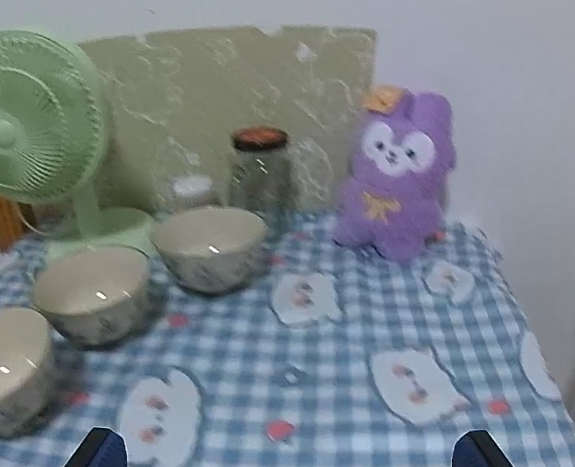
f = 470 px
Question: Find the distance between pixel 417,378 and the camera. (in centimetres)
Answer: 40.2 cm

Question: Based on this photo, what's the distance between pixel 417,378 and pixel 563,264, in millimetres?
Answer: 477 mm

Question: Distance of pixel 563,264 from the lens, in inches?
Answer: 27.9 in

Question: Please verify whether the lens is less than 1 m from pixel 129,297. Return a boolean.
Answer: true

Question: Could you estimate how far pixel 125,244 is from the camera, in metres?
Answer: 0.601 m

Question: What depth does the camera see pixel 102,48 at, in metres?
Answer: 0.615 m

